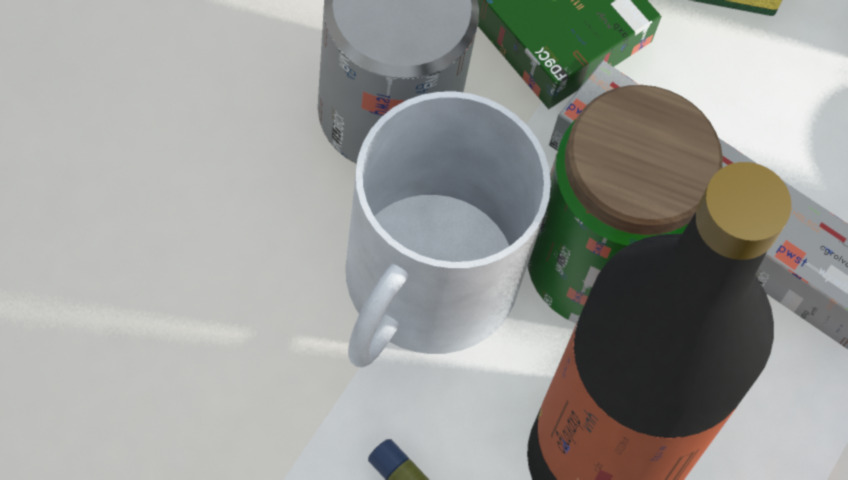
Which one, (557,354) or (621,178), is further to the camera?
(557,354)

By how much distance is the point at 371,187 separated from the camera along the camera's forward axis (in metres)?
0.924

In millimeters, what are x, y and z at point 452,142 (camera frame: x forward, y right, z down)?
(918, 14, -47)

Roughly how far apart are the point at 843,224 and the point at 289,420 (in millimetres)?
294

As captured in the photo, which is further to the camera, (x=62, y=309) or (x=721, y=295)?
(x=62, y=309)

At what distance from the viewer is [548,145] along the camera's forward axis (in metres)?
0.996

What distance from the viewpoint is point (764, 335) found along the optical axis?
2.440ft

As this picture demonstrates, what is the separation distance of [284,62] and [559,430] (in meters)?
0.275

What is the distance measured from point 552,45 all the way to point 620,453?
0.868 ft

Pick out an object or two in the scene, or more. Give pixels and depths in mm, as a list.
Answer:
- mug (443, 209): 971 mm
- bottle (666, 342): 722 mm

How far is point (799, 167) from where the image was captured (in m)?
1.002

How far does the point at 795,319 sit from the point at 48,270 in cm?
37.9

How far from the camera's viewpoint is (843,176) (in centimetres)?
100.2

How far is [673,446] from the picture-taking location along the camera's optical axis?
78.9cm

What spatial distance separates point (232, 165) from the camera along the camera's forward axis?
0.977 metres

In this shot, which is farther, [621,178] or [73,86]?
[73,86]

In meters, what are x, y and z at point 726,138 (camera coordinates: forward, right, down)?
(1.006, 0.161, -0.054)

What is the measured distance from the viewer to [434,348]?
0.936 metres
